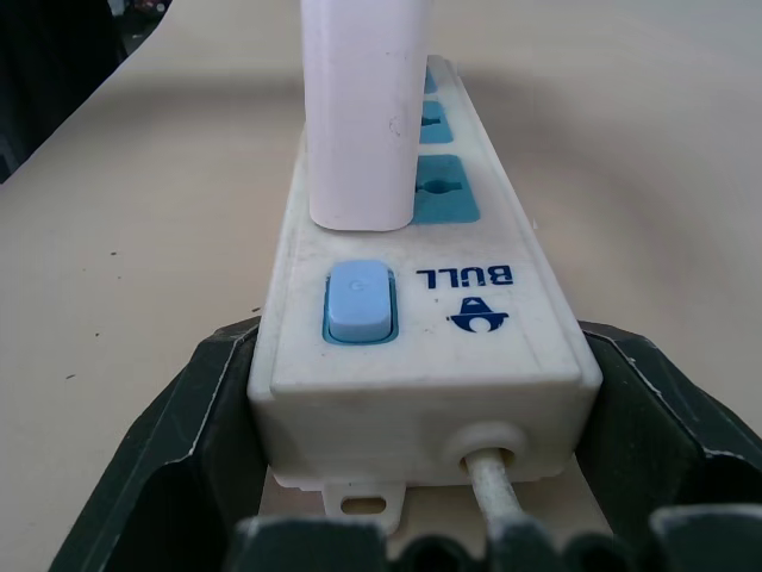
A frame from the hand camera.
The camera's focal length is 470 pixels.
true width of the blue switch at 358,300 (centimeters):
1
